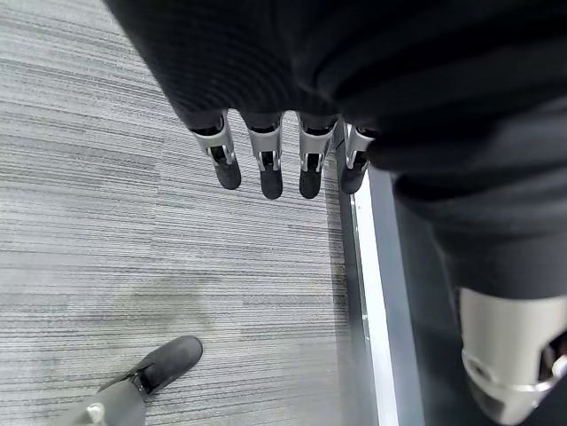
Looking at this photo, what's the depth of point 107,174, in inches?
21.2 inches
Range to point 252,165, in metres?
0.653 metres
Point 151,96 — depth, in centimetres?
60.9 centimetres
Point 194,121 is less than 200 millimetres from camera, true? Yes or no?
yes
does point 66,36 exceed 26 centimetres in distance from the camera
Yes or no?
yes
